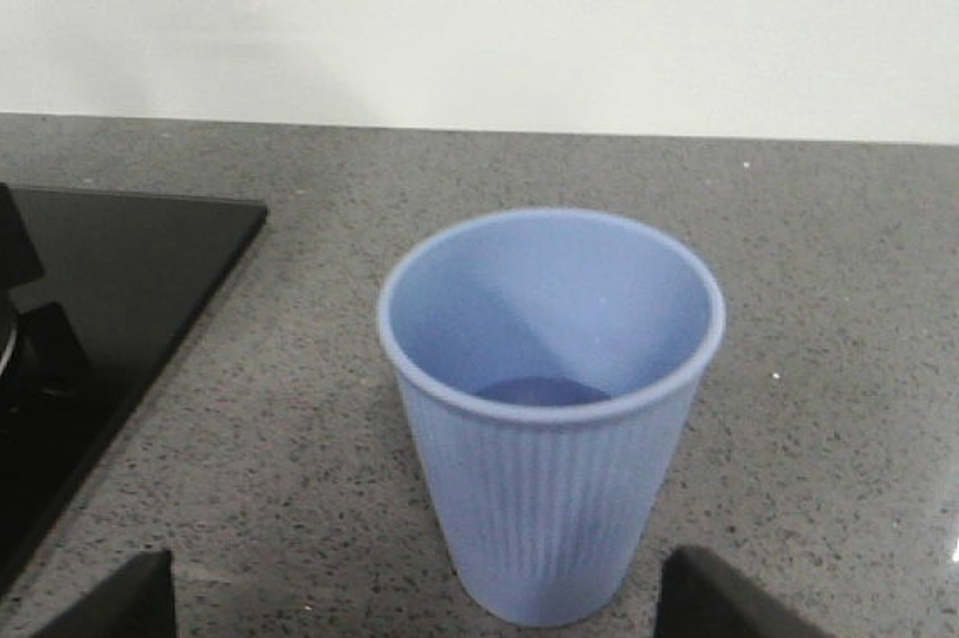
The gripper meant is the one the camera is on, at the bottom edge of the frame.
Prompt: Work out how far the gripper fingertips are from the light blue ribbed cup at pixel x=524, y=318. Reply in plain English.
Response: roughly 145 mm

